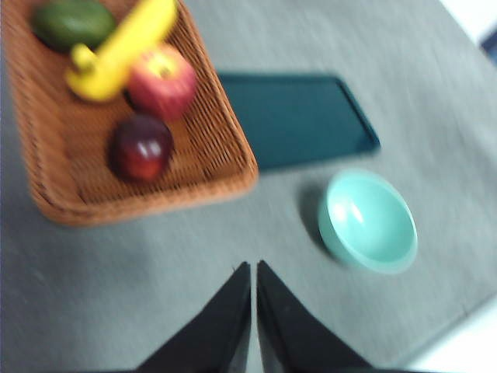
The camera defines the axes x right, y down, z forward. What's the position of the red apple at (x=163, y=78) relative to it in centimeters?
(-9.2, -11.0, 35.7)
